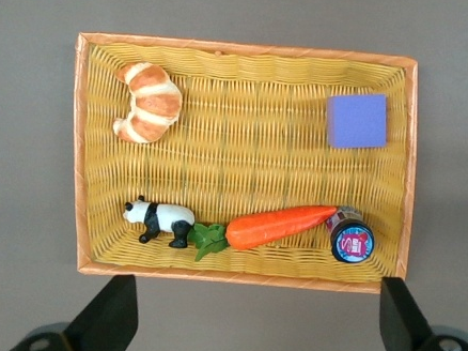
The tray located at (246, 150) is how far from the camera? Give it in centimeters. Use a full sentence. The distance from the camera to the tray located at (246, 150) is 54.0 cm.
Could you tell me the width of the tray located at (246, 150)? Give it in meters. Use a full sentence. Measured across, the tray located at (246, 150) comes to 0.276 m.
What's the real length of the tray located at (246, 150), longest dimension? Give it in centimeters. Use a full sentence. From one end to the other, the tray located at (246, 150) is roughly 39.6 cm.
